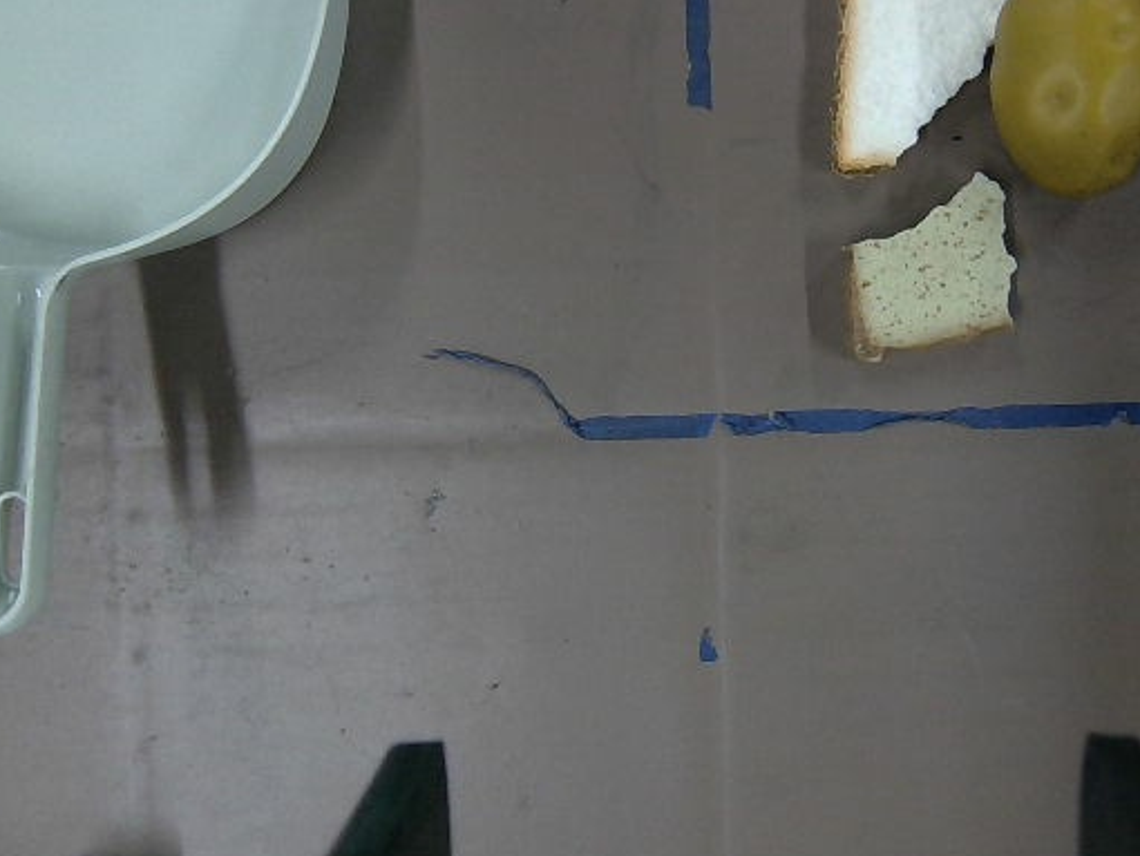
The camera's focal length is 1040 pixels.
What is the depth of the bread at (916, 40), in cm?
42.9
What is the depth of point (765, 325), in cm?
44.3
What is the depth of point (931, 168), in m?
0.44
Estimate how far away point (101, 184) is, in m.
0.43
